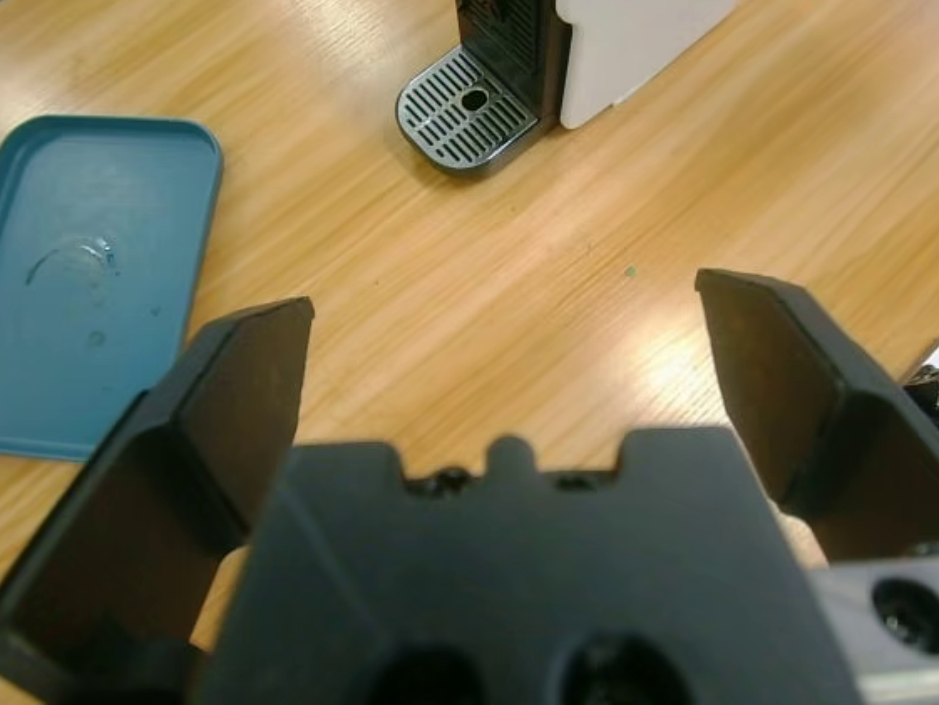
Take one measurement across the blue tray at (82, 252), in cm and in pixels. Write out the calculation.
True span ≈ 24.2 cm
Opposite edges: (35, 455), (112, 117)
Span in the image = √((112 - 35)² + (455 - 117)²) = 347 px
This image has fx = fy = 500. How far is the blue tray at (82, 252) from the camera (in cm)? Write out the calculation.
Distance from the camera = focal length × true span / span in the image = 500 × 24.2 / 347 = 34.9 cm
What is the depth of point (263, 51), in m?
0.382
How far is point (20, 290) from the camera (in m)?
0.337
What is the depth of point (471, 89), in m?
0.345
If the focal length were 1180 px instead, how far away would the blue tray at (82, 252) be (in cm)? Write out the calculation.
Distance from the camera = focal length × true span / span in the image = 1180 × 24.2 / 347 = 82.3 cm
